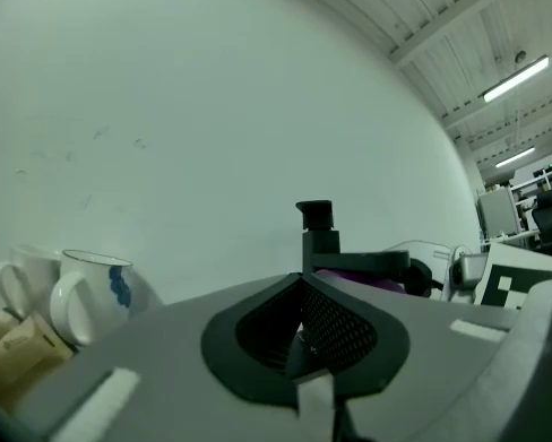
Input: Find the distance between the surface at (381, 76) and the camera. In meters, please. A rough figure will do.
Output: 0.73
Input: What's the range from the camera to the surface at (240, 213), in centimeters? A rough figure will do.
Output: 26
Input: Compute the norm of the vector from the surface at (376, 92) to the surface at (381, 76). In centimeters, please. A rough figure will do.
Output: 38
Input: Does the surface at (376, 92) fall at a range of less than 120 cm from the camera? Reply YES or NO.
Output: YES.
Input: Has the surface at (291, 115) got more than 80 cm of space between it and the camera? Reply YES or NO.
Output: NO.
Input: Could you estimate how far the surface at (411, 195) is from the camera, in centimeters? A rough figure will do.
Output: 52
